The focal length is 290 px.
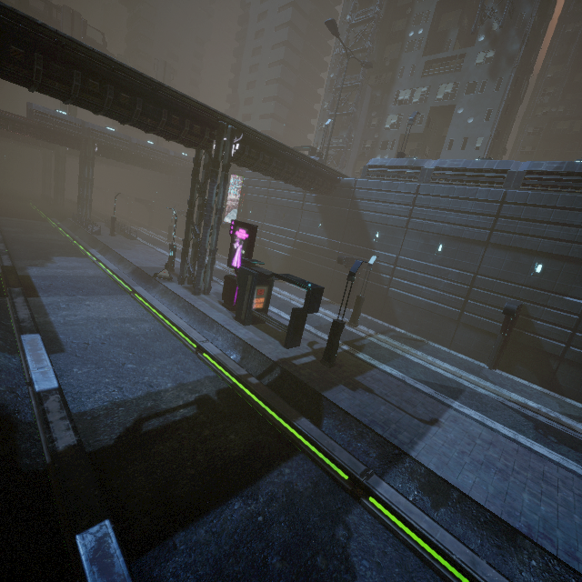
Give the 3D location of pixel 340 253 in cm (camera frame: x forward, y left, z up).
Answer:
(2877, -490, 373)

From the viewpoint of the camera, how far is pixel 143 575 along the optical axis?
6.19 metres

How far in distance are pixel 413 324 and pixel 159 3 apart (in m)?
84.2

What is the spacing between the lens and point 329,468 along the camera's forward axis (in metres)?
9.77

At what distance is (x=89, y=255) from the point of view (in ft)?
98.4

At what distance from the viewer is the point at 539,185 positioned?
62.2ft

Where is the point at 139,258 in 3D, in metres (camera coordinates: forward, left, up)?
(29.34, 15.27, 3.26)

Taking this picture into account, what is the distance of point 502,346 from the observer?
65.0 feet

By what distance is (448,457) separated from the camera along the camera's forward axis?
33.7 feet

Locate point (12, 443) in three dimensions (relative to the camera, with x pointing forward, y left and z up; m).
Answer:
(8.12, 7.77, -4.25)

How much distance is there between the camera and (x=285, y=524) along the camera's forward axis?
7879 millimetres

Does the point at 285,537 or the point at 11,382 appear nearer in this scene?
the point at 285,537

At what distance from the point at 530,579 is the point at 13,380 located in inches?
673

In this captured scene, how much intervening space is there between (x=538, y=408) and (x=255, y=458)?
15.8 meters

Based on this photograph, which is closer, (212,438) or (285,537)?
(285,537)

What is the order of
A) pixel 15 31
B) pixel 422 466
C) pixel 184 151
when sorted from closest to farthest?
pixel 422 466
pixel 15 31
pixel 184 151

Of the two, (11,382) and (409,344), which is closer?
(11,382)

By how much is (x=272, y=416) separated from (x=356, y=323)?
12474 mm

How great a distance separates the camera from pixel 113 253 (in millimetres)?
30359

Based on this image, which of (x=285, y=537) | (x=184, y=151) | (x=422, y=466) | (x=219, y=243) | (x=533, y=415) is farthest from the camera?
(x=184, y=151)

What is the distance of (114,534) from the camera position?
6.16 metres

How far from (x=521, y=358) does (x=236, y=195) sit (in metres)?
35.3

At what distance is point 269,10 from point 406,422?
239ft
